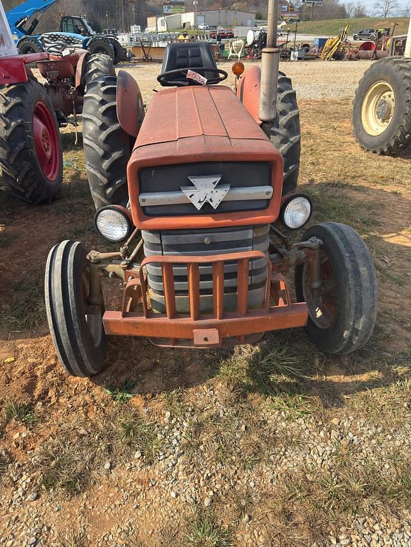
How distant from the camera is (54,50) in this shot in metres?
7.85

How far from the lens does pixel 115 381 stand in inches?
104

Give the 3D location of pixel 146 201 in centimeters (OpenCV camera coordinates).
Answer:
(-29, -35, 203)

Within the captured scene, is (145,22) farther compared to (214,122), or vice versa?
(145,22)

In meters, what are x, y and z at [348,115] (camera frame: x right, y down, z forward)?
(3.49, -3.85, 10.05)

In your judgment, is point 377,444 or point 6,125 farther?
point 6,125

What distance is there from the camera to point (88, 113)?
349cm

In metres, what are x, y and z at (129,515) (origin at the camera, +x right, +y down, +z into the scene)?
(-0.36, 1.13, 1.93)

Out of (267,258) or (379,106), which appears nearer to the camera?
(267,258)

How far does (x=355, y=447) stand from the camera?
223cm

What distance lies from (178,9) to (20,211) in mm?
62673

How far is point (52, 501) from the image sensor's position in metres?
1.98

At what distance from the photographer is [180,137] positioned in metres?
2.12

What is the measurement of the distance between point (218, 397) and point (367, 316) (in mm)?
1013

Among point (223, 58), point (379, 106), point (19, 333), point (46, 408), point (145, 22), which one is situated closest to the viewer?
point (46, 408)

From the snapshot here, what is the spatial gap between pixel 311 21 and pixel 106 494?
284ft

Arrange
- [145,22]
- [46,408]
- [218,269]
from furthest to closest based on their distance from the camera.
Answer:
[145,22] → [46,408] → [218,269]

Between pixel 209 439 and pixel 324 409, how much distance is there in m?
0.72

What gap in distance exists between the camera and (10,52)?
4.61m

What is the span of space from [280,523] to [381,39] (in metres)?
30.4

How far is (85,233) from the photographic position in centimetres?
436

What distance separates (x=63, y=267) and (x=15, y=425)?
3.11 ft

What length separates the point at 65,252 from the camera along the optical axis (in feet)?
7.91
